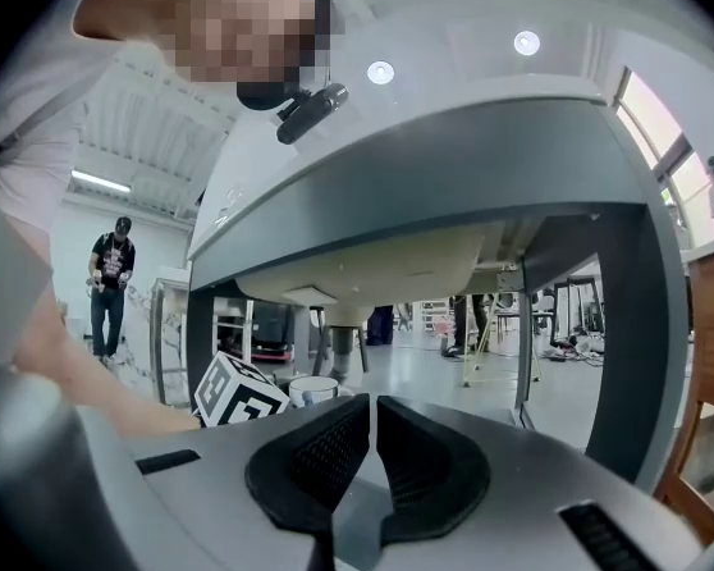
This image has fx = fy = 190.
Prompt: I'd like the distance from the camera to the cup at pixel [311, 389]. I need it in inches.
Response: 10.1 in

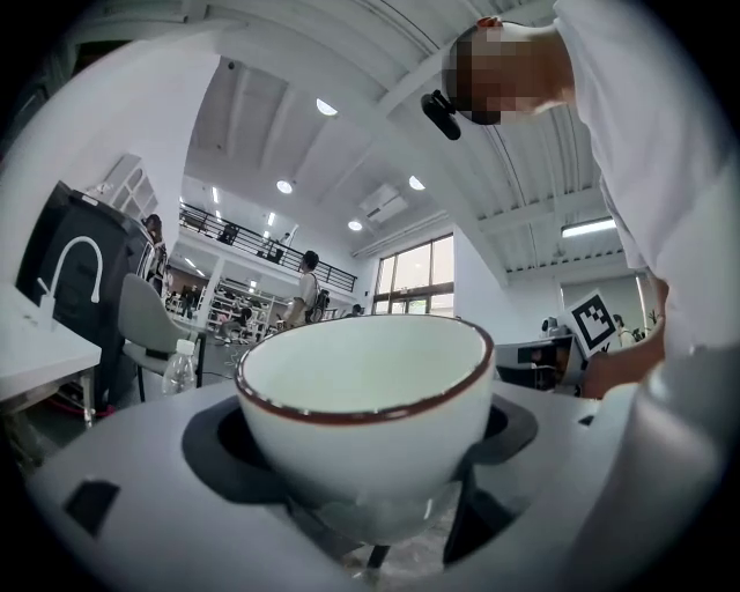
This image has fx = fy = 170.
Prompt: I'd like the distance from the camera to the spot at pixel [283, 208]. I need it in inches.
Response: 224.6 in

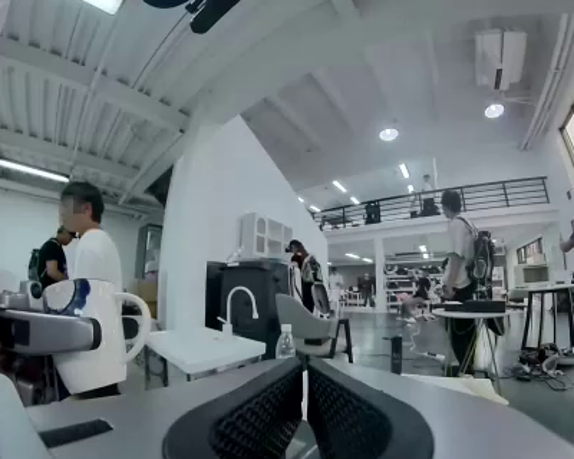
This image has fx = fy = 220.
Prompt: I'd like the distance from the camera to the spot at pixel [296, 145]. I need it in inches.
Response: 272.7 in

